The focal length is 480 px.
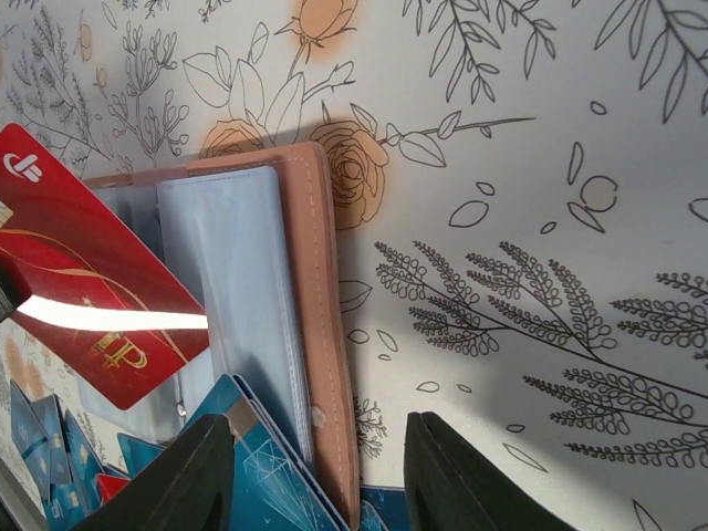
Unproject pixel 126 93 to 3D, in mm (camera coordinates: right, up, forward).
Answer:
(-85, 64, 170)

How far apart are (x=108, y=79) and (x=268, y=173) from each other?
10.9 centimetres

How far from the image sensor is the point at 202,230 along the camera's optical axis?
0.438ft

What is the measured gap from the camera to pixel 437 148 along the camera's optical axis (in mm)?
100

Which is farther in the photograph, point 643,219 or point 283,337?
point 283,337

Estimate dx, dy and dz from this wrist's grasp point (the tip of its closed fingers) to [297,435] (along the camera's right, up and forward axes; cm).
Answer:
(-0.9, -1.1, 3.1)

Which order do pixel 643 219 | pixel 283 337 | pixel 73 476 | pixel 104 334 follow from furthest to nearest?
pixel 73 476 > pixel 104 334 > pixel 283 337 > pixel 643 219

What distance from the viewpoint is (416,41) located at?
9.9 cm

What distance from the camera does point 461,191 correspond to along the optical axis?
0.322 ft

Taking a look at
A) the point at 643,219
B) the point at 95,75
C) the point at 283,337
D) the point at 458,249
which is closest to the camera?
the point at 643,219

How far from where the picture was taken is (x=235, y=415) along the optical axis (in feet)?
0.440

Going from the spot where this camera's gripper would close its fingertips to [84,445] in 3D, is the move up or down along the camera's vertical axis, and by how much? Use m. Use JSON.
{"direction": "down", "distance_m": 0.067}

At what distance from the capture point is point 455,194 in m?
0.099

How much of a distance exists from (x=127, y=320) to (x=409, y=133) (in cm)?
10.3

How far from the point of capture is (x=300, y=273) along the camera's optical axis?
0.391 ft

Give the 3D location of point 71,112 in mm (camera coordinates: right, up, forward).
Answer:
(-125, 68, 200)

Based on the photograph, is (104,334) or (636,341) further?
(104,334)

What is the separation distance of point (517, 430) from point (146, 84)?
15.6 centimetres

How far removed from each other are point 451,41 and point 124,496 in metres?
0.095

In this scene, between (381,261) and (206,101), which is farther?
(206,101)

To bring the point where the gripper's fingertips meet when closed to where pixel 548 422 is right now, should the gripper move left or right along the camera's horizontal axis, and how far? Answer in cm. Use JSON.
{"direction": "right", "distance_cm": 4.4}

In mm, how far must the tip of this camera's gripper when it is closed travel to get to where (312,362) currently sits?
30

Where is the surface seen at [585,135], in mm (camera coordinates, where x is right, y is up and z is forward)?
(39, 22, 83)

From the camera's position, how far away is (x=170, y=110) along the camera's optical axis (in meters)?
0.155

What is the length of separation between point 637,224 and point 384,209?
1.94 inches

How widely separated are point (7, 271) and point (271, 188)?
0.093m

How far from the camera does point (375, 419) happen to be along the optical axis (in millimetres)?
122
